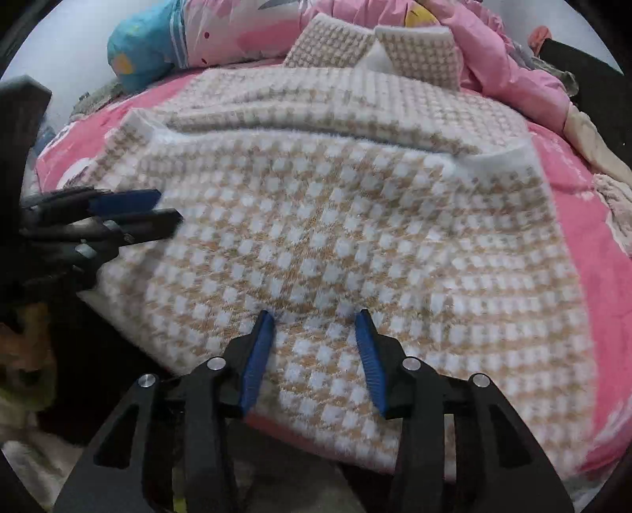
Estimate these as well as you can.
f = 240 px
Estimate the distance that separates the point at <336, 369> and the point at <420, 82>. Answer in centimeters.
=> 28.8 cm
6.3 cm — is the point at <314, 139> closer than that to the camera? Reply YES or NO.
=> NO
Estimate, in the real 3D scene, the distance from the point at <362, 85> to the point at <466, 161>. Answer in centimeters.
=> 13.8 cm
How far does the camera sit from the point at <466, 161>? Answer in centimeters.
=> 11.8 cm
